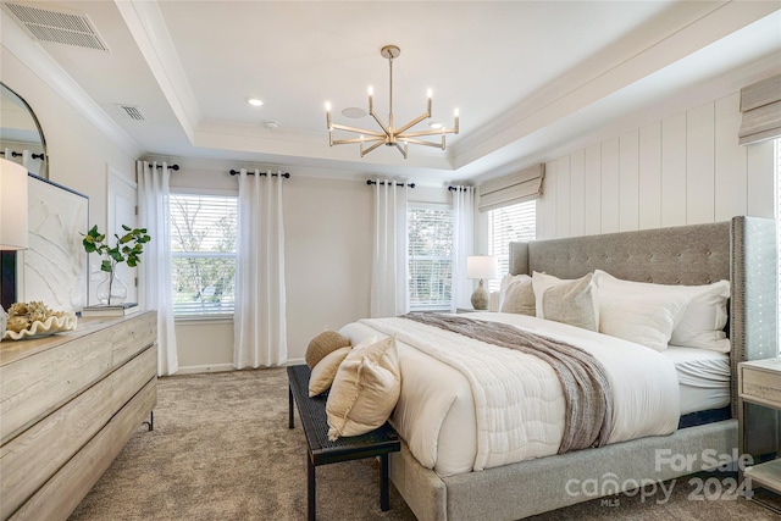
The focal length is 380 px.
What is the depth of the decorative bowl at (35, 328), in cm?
169.3
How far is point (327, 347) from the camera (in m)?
2.770
